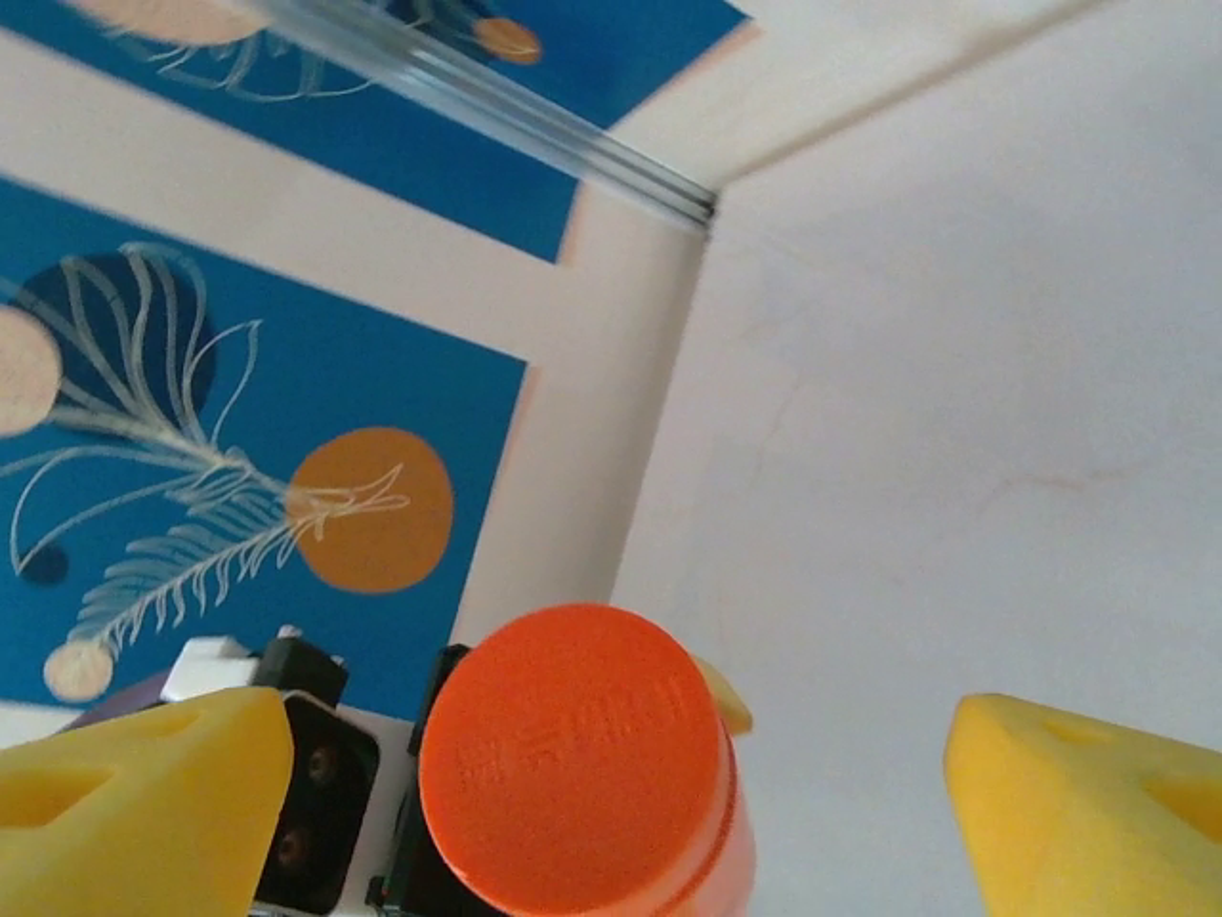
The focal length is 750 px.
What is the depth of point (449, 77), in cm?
72.2
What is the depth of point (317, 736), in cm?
17.2
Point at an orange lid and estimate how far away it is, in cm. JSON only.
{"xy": [575, 772], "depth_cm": 11.5}
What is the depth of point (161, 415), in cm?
65.0
